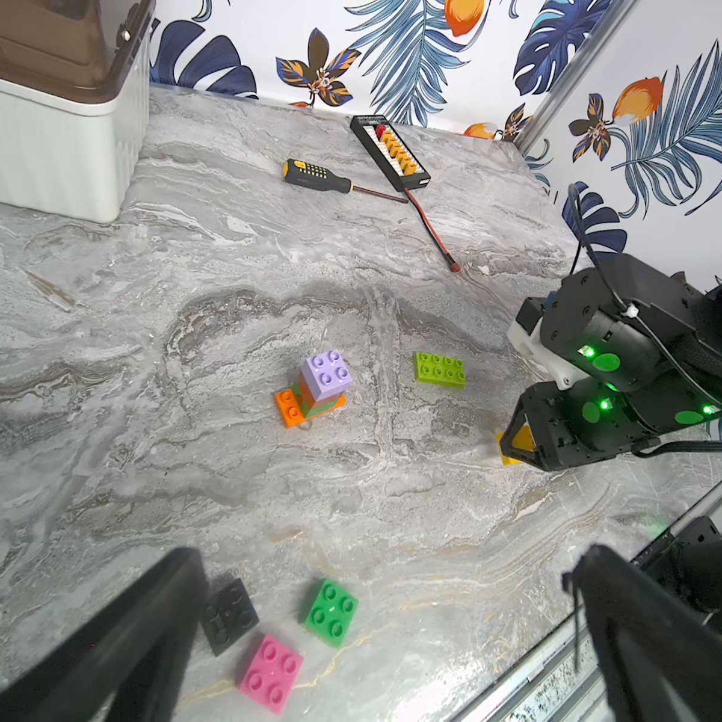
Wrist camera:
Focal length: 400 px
Question: With x increasing to the right across the image, is the x-coordinate of the long lime brick at pixel (439, 369) greater than that of the black brick at pixel (230, 615)? Format: JSON
Answer: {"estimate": "yes"}

Question: Which direction of camera yaw, right or left, would bring the black brick at pixel (230, 615) closer to the middle of the image? Format: JSON
Answer: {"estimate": "left"}

Question: Suppose a depth sensor's output is colored so far things are bright and near things are dark. Which of the long lime brick at pixel (439, 369) or the black brick at pixel (230, 615) shows up darker? Format: JSON
Answer: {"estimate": "the black brick"}

